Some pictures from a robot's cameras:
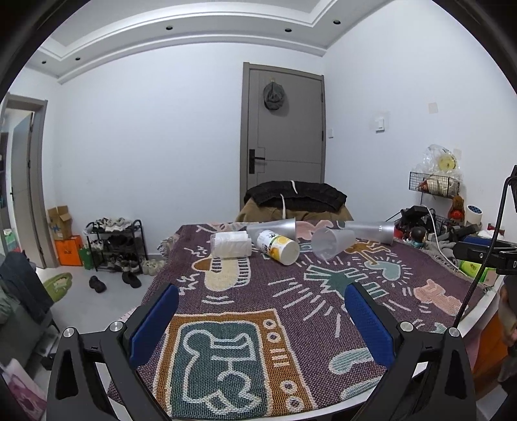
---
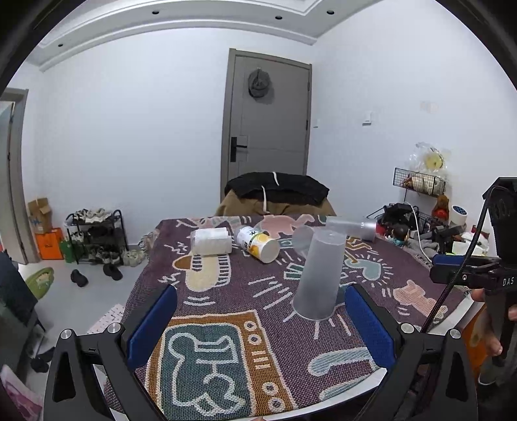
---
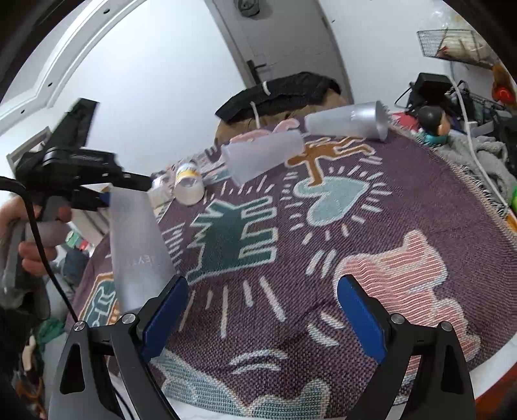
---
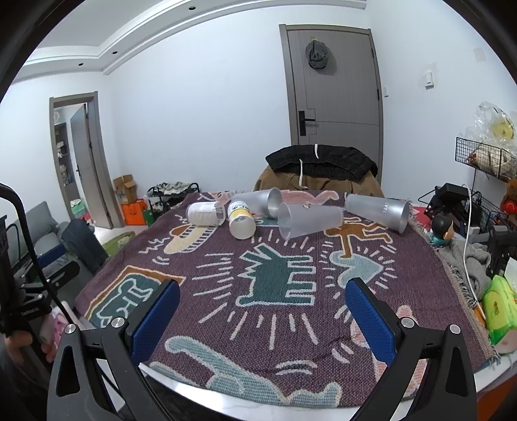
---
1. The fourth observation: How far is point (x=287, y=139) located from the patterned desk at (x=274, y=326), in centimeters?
175 centimetres
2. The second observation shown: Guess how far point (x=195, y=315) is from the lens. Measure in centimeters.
30 centimetres
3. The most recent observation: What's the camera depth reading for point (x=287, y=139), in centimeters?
173 centimetres
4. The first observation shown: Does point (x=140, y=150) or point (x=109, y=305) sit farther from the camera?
point (x=140, y=150)
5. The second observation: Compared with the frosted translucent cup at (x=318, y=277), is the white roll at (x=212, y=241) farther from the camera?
yep
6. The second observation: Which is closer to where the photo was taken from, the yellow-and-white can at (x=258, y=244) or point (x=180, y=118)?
the yellow-and-white can at (x=258, y=244)
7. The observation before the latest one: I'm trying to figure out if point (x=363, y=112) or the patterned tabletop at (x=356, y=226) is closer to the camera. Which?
the patterned tabletop at (x=356, y=226)
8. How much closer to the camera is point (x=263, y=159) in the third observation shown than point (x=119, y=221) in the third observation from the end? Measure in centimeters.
130 centimetres
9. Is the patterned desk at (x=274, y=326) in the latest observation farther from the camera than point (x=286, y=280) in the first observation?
nope
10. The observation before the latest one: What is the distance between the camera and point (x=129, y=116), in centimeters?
150 centimetres
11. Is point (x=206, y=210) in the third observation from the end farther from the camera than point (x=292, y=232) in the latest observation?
yep
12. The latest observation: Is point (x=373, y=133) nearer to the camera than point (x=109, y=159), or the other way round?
point (x=373, y=133)
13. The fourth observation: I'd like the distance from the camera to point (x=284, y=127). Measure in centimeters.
168 centimetres
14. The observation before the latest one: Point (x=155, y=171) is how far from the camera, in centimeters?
196 centimetres
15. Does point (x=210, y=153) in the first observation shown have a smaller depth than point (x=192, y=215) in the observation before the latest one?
nope
